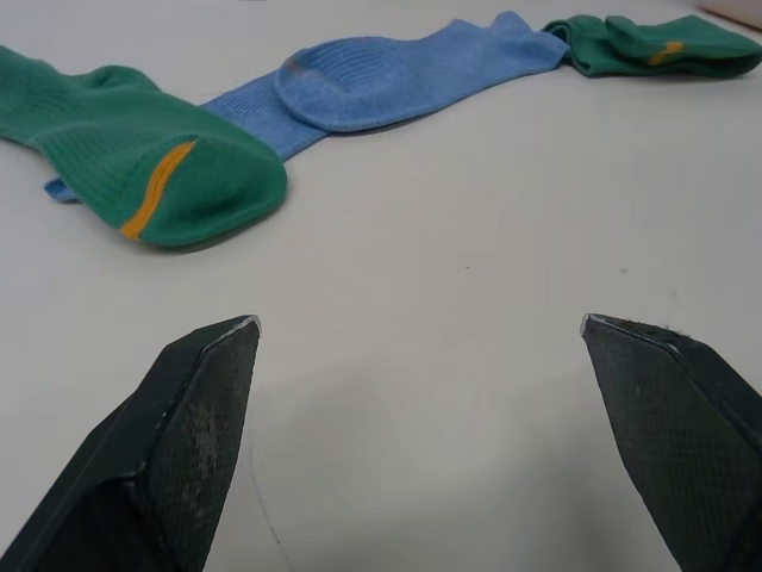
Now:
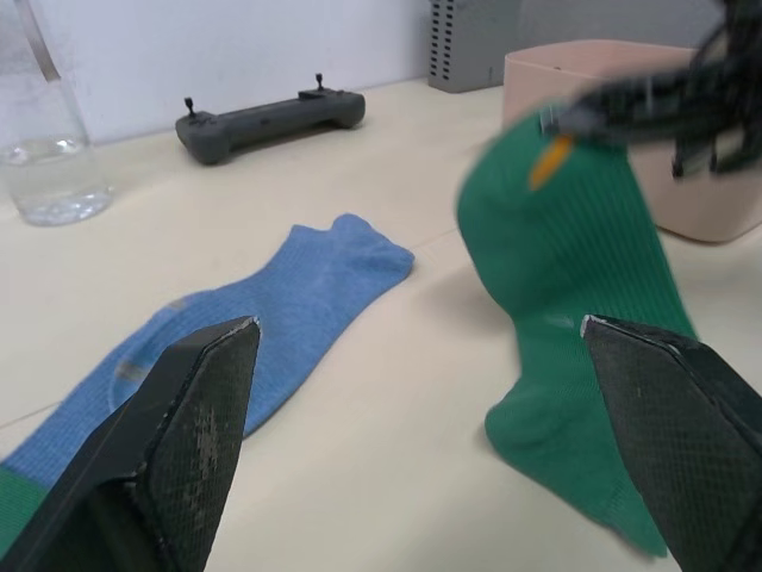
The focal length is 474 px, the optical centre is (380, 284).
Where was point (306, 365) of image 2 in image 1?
[442, 101]
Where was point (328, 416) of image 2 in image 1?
[452, 134]
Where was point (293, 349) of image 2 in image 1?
[433, 89]
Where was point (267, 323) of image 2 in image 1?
[414, 68]
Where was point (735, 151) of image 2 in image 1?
out of view
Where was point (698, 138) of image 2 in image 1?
out of view
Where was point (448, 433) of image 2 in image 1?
[563, 161]
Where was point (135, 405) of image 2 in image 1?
on the gripper
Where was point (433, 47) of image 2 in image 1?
out of view
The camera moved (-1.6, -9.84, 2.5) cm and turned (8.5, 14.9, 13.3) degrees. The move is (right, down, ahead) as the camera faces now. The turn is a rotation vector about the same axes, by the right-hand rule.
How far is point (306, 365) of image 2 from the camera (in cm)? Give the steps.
In image 1: (442, 101)
Lens distortion: small
Corrected for the turn = (442, 101) rotated by (-8.5, -14.9, -13.3) degrees = (284, 181)
Parallax in y = 181 - 365 = -184 px
Pixels from centre = 181 - 284 = -103 px
Depth = (focal length · move down - pixels from centre · move ahead) / parallax = (474 · (-9.84) - (-103) · 2.5) / (-184) = (-4664.16 - (-257.5)) / (-184) = -4406.66 / (-184) = 23.9 cm
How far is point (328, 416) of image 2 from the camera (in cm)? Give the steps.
In image 1: (452, 134)
Lens distortion: small
Corrected for the turn = (452, 134) rotated by (-8.5, -14.9, -13.3) degrees = (301, 210)
Parallax in y = 210 - 416 = -206 px
Pixels from centre = 210 - 284 = -74 px
Depth = (focal length · move down - pixels from centre · move ahead) / parallax = (474 · (-9.84) - (-74) · 2.5) / (-206) = (-4664.16 - (-185)) / (-206) = -4479.16 / (-206) = 21.7 cm
